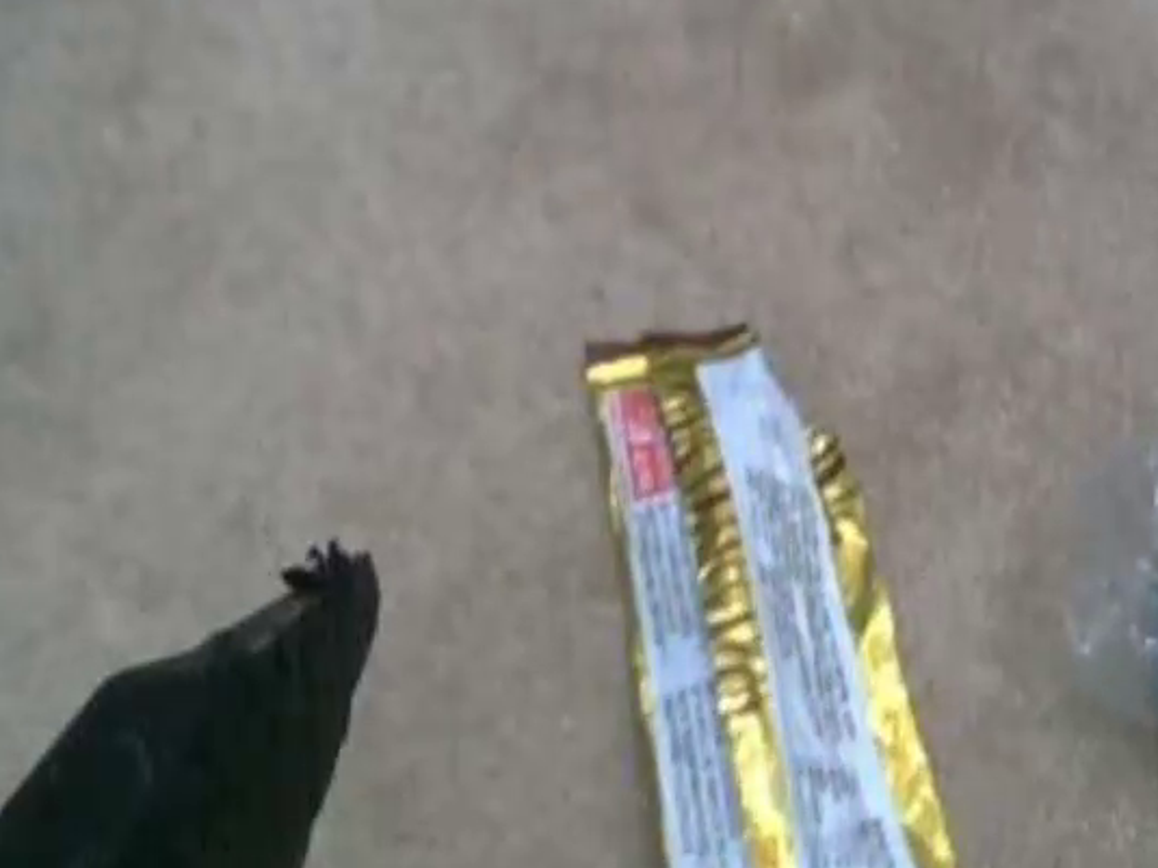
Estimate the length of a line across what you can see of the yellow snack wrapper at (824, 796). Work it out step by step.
Real size ≈ 6.8 cm
Edges: (658, 821), (935, 781)
Apparent size = sqrt((935 - 658)^2 + (821 - 781)^2) = 280 px
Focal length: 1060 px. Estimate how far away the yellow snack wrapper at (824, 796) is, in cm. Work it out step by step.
Distance = focal length * real size / apparent size = 1060 * 6.8 / 280 = 25.7 cm
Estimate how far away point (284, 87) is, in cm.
34.0
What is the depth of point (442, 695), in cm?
25.1
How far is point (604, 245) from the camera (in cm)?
33.1
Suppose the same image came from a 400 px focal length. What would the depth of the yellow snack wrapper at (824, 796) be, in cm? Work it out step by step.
Distance = focal length * real size / apparent size = 400 * 6.8 / 280 = 9.7 cm
